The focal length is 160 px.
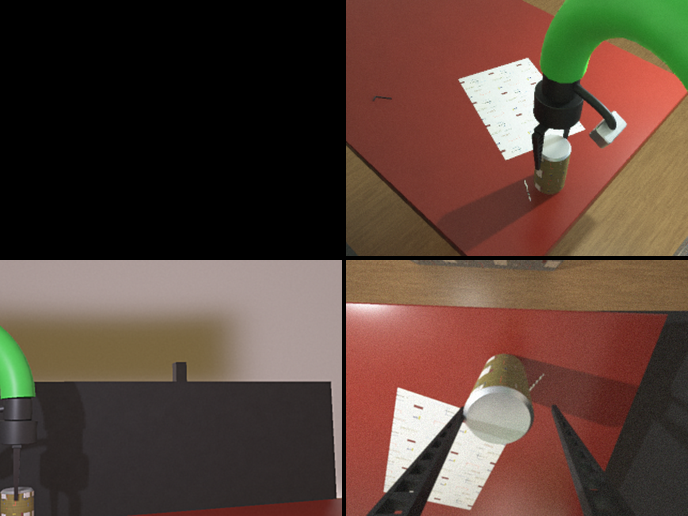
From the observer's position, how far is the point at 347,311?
8.37 inches

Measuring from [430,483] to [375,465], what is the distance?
36.6cm

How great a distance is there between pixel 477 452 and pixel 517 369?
0.731ft

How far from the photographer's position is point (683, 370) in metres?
0.341

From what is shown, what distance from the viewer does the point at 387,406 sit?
27.8 centimetres

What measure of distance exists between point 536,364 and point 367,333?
24.5 cm

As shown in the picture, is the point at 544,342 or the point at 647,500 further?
the point at 647,500

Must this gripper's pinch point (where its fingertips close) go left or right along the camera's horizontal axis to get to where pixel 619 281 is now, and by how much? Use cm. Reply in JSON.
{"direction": "right", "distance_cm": 61.5}

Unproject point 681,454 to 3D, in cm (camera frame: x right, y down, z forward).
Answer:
(35.2, 14.3, 34.2)

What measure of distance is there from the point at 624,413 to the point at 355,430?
0.502m

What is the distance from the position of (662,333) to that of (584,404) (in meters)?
0.306

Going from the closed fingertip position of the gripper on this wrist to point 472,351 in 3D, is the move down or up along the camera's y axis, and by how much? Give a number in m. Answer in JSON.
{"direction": "up", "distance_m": 0.075}

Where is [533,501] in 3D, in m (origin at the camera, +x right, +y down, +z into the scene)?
(0.042, 0.292, 0.410)

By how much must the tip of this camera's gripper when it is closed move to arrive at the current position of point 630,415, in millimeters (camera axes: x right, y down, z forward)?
(356, 64, 329)

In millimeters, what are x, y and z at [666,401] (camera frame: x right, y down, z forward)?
(353, 32, 376)

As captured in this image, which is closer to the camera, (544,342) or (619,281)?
(544,342)

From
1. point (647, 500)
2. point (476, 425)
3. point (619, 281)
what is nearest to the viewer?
point (476, 425)

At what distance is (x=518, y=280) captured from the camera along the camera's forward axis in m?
0.931

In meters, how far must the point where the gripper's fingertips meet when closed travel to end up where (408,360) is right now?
0.188

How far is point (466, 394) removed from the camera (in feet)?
0.887

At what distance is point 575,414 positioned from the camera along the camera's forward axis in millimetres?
294

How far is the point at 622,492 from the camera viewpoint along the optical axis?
20.30 inches

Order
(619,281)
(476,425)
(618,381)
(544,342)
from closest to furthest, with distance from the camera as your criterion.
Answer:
(476,425) < (544,342) < (618,381) < (619,281)

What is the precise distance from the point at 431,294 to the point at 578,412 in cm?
108.7

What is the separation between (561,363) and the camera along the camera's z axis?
251 millimetres

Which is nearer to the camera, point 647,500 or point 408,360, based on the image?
point 408,360

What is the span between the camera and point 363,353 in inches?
9.33
